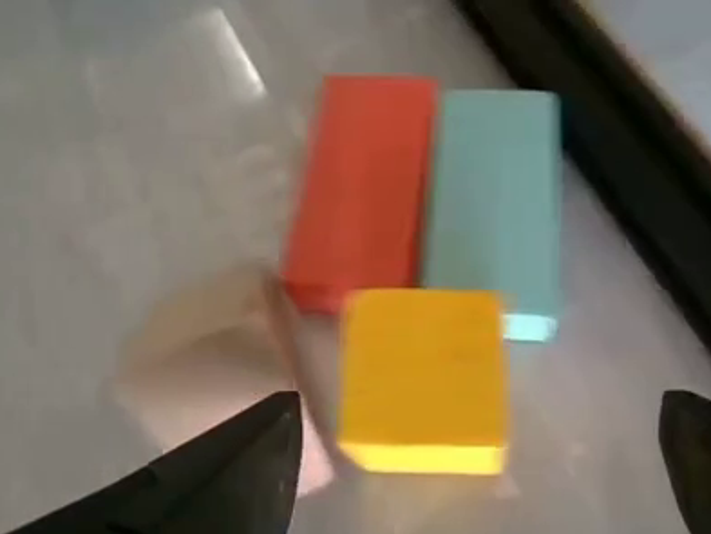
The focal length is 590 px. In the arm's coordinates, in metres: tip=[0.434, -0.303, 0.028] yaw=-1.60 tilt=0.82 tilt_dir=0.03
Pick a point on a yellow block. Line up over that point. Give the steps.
Yellow block: at (422, 379)
Spot straight below the gripper: (478, 427)
Error right in the picture ≈ -0.009 m
Error up in the picture ≈ 0.007 m
Picture right, in the arm's axes = (cos(yaw), sin(yaw)) = (cos(-1.60), sin(-1.60)) = (-0.029, -1.000)
Picture up, in the arm's axes = (-sin(yaw), cos(yaw)) = (1.000, -0.029)
Move = error right · picture right + error up · picture up = -0.009 · (-0.029, -1.000) + 0.007 · (1.000, -0.029) = (0.007, 0.009) m
Goal = tip + move = (0.434, -0.303) + (0.007, 0.009) = (0.441, -0.294) m
Distance to move = √(0.007² + 0.009²) = 0.011 m
Already lined up (within 0.02 m)? 0.011 < 0.02, so yes
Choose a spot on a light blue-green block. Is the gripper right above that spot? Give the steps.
Light blue-green block: at (498, 207)
Spot straight below the gripper: (478, 427)
Error right in the picture ≈ 0.007 m
Error up in the picture ≈ 0.051 m
Picture right, in the arm's axes = (cos(yaw), sin(yaw)) = (cos(-1.60), sin(-1.60)) = (-0.029, -1.000)
Picture up, in the arm's axes = (-sin(yaw), cos(yaw)) = (1.000, -0.029)
Move = error right · picture right + error up · picture up = 0.007 · (-0.029, -1.000) + 0.051 · (1.000, -0.029) = (0.051, -0.008) m
Goal = tip + move = (0.434, -0.303) + (0.051, -0.008) = (0.485, -0.311) m
Distance to move = √(0.051² + (-0.008)²) = 0.052 m
Lined up (within 0.02 m)? 0.052 ≥ 0.02, so no
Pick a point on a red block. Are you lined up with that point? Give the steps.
Red block: at (364, 190)
Spot straight below the gripper: (478, 427)
Error right in the picture ≈ -0.024 m
Error up in the picture ≈ 0.058 m
Picture right, in the arm's axes = (cos(yaw), sin(yaw)) = (cos(-1.60), sin(-1.60)) = (-0.029, -1.000)
Picture up, in the arm's axes = (-sin(yaw), cos(yaw)) = (1.000, -0.029)
Move = error right · picture right + error up · picture up = -0.024 · (-0.029, -1.000) + 0.058 · (1.000, -0.029) = (0.059, 0.022) m
Goal = tip + move = (0.434, -0.303) + (0.059, 0.022) = (0.493, -0.281) m
Distance to move = √(0.059² + 0.022²) = 0.063 m
Lined up (within 0.02 m)? 0.063 ≥ 0.02, so no
